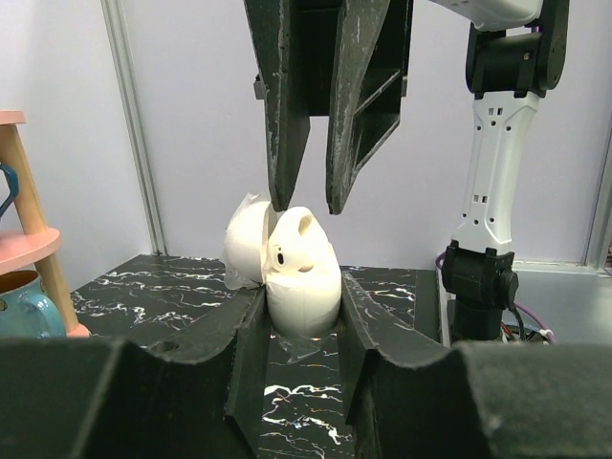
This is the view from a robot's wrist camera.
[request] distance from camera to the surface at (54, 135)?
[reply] about 29.2 in
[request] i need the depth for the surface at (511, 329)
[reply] about 22.0 in
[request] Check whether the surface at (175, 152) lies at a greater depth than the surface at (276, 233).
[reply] yes
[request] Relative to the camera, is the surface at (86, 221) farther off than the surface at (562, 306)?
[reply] yes
